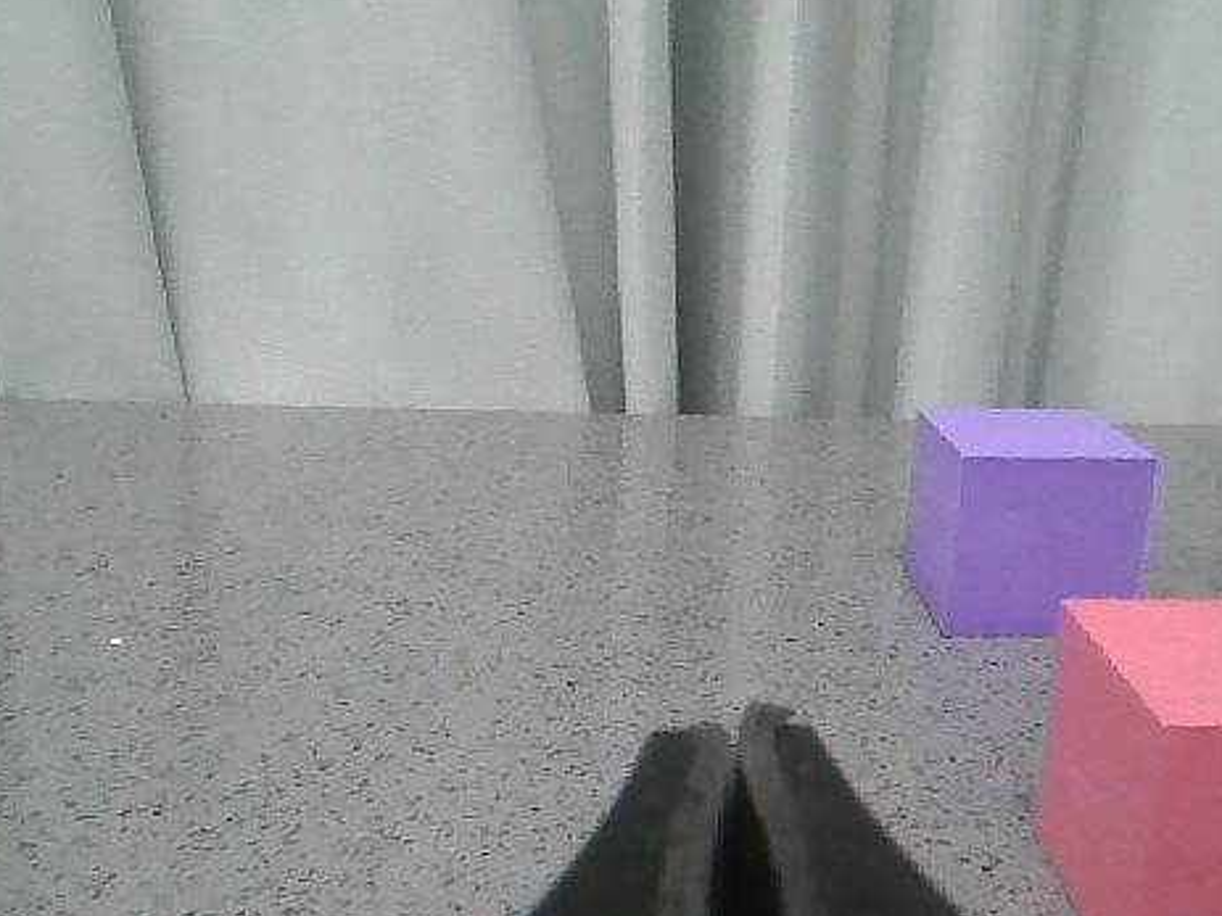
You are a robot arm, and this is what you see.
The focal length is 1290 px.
How wide should I open the fingers to get around the purple cube @ 1028,497 (millimeters)?
79 mm or so.

What's the range from the camera to the purple cube @ 1028,497 (millimeters)?
I'd say 395 mm.

